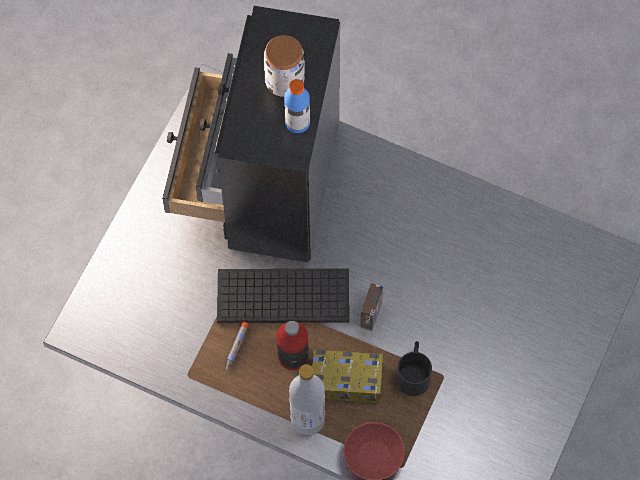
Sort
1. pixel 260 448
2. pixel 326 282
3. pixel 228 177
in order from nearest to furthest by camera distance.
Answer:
1. pixel 228 177
2. pixel 326 282
3. pixel 260 448

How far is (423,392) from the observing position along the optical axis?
431.8 centimetres

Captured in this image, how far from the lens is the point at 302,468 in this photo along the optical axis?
4.995 m

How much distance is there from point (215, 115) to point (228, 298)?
0.422m

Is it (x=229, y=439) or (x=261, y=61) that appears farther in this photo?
(x=229, y=439)

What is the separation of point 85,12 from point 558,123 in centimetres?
139.3

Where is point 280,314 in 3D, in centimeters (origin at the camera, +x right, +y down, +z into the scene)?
(-9.0, 16.9, 438.5)

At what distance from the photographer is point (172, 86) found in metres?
5.466

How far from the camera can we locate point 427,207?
4.514 metres

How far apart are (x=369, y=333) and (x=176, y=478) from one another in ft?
2.857

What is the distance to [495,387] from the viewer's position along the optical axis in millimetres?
4328

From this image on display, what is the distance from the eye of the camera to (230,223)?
4341 millimetres

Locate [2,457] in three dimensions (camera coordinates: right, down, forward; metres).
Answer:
(-0.824, 0.564, 5.012)

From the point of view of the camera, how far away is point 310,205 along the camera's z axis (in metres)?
4.219

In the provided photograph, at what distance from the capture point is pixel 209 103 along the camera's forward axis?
4.512 m

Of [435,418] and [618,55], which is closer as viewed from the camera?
[435,418]

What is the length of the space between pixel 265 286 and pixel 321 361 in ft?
0.795
